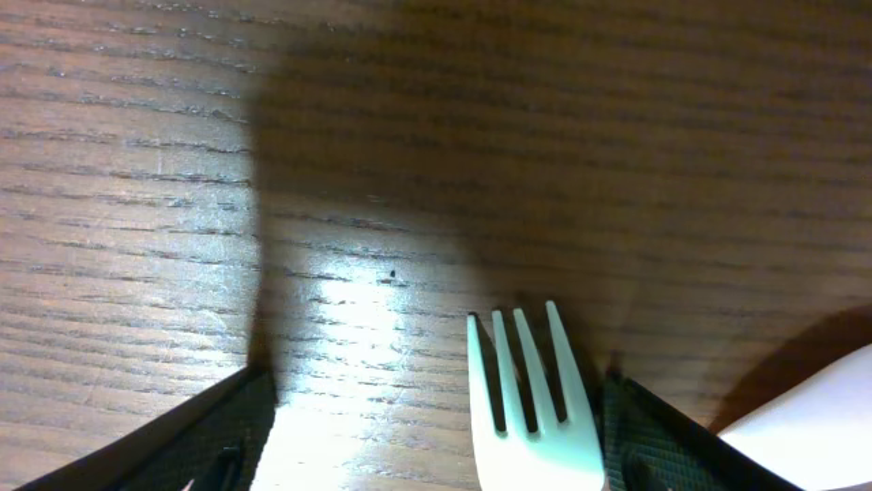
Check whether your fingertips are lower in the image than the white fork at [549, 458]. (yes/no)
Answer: No.
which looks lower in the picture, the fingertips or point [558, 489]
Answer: Point [558, 489].
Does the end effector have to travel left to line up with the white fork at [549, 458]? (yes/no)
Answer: No.
